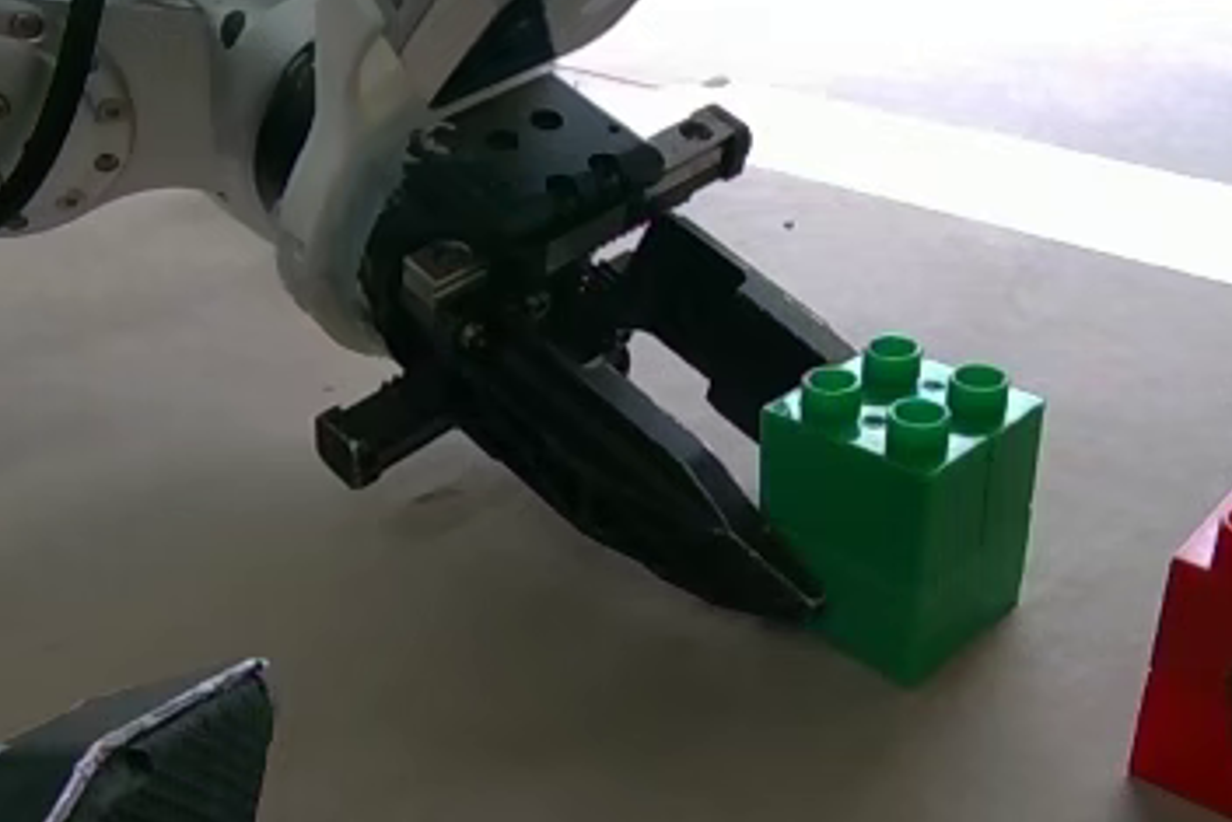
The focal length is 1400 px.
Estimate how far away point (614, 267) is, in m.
0.270
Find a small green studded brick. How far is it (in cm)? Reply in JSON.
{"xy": [894, 456], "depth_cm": 20.2}
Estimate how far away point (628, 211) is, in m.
0.245
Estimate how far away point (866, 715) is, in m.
0.209
